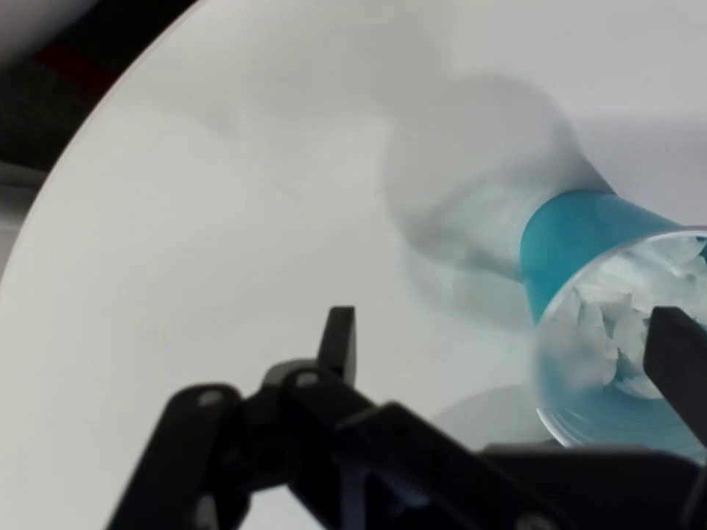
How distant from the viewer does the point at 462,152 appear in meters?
0.279

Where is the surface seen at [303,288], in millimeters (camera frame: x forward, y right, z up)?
(320, -29, -14)

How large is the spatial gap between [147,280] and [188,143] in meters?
0.089

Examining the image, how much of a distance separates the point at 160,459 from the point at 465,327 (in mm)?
243

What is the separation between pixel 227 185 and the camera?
0.994 ft

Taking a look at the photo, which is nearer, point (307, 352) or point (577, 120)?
point (577, 120)

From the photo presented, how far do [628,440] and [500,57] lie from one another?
184mm

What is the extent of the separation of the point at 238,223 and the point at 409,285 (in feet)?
0.338

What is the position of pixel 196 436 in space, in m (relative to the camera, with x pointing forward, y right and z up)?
(0.099, -0.028, -0.031)

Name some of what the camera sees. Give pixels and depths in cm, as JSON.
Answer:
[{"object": "bright blue tapered plastic cup", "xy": [582, 239], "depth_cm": 20.6}]

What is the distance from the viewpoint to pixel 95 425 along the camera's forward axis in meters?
0.378

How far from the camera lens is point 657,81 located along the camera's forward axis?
0.833 feet

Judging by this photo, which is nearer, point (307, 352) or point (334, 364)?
point (334, 364)

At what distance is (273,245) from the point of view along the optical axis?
313mm

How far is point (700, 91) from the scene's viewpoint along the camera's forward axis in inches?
9.95

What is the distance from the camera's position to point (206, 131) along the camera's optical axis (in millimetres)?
293

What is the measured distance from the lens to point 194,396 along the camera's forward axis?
10.9 cm

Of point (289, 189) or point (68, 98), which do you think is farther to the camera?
point (68, 98)
